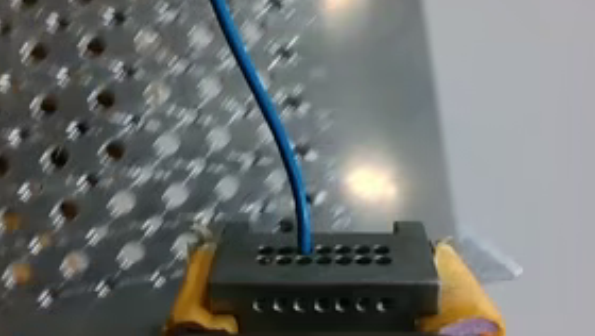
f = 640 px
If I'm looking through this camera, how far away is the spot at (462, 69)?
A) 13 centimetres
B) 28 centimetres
B)

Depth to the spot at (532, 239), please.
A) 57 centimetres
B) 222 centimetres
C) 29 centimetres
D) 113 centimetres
C)

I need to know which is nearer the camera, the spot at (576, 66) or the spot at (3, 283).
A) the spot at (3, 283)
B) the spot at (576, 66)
A)

